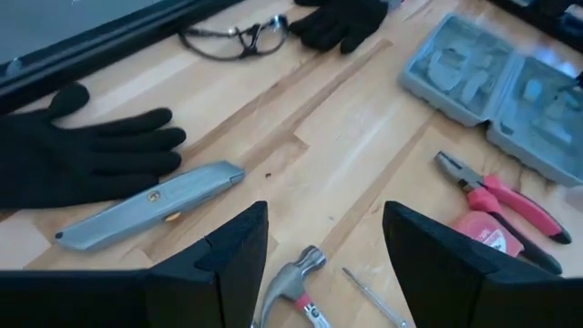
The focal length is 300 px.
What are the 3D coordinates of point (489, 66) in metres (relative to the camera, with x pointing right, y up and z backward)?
(0.291, 0.148, -0.434)

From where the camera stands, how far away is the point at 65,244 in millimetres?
219

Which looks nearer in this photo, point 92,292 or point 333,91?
point 92,292

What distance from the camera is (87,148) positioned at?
0.841ft

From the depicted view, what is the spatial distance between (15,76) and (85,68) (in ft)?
0.187

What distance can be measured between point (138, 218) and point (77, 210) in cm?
5.7

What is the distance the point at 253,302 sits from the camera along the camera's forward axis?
85mm

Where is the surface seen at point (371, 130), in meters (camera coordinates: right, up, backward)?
(0.091, 0.042, -0.347)

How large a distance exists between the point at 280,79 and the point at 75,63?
0.218 meters

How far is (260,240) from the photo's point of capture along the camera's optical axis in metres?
0.088

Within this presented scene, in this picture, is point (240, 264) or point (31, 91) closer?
point (240, 264)

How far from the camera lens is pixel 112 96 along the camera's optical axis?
309 mm

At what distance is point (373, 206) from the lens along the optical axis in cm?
29.7

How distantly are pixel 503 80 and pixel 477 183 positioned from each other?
188 millimetres

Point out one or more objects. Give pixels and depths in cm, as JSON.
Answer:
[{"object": "knife", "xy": [149, 204], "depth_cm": 24.2}]

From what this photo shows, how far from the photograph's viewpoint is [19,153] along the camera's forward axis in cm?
24.2

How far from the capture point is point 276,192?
0.938ft
